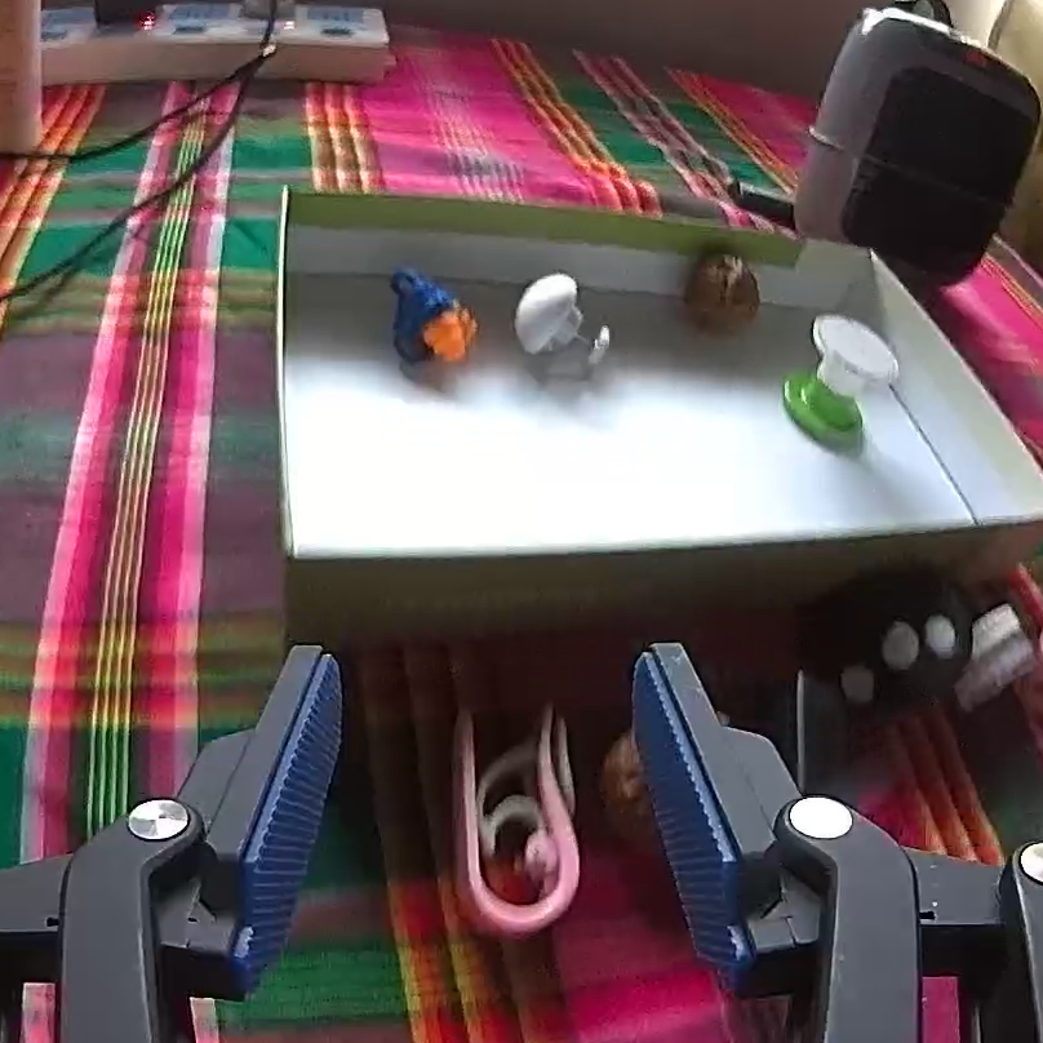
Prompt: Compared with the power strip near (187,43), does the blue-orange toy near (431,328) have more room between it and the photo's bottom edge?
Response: no

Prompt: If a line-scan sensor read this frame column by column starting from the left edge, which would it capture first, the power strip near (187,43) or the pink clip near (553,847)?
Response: the power strip

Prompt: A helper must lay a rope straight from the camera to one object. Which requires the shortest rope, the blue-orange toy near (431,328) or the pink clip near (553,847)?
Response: the pink clip

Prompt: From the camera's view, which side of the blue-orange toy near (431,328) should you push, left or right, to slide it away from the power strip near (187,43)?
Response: left

